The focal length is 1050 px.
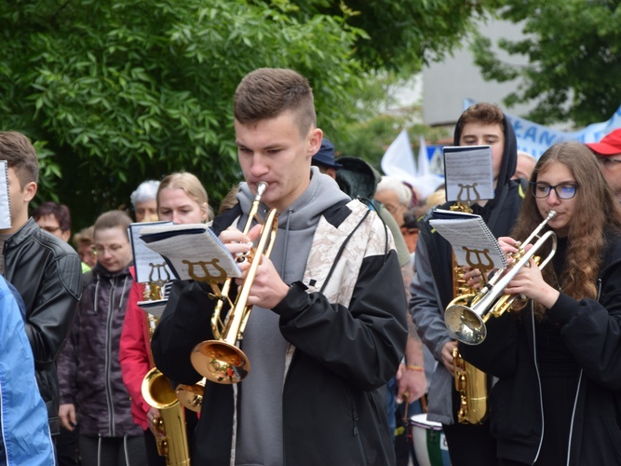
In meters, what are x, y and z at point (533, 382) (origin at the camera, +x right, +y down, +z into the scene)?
(0.98, 0.66, 4.62)

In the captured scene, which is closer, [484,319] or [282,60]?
[484,319]

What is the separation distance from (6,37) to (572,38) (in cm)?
1275

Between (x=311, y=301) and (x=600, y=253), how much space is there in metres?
1.70

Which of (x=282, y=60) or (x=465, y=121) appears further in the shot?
(x=282, y=60)

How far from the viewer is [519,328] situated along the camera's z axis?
4714 mm

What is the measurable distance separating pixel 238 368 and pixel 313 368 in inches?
11.7

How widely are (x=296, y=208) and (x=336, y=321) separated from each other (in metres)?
0.50

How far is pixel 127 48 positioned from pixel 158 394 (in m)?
3.56

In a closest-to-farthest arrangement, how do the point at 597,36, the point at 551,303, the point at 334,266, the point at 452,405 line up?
1. the point at 334,266
2. the point at 551,303
3. the point at 452,405
4. the point at 597,36

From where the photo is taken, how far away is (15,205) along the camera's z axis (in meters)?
5.35

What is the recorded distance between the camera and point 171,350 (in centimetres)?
358

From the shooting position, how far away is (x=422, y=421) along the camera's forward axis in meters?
6.53

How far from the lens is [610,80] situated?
18.4m

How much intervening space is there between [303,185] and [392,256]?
41 centimetres

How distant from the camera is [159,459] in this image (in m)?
5.50

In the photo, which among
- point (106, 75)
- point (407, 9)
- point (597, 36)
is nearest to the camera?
point (106, 75)

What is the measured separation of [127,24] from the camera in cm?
806

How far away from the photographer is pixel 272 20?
869 centimetres

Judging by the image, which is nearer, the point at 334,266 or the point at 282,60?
the point at 334,266

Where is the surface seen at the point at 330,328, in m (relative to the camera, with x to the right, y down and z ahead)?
(0.07, 0.31, 3.40)

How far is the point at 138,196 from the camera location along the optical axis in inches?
284

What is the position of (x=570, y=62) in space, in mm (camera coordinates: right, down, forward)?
(4715, -3085, 19116)
